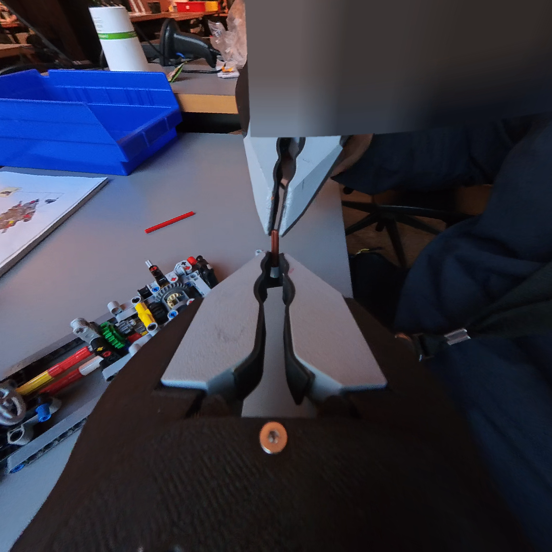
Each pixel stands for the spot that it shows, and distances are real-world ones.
Prompt: How far apart, point to point, are point (70, 408) and point (479, 194)? Reply in plain English.
Response: The Euclidean distance from point (70, 408) to point (479, 194) measures 52.1 centimeters.

Prompt: What is the depth value of point (479, 194)? Reply in plain English.
Response: The depth at point (479, 194) is 34.0 centimeters.

Prompt: Say the depth of point (467, 204). Reply in plain English.
Response: The depth of point (467, 204) is 33.7 centimeters.

Prompt: Looking at this photo, what's the depth of point (10, 299)? Reply in plain English.
Response: Point (10, 299) sits 21.9 centimeters from the camera.

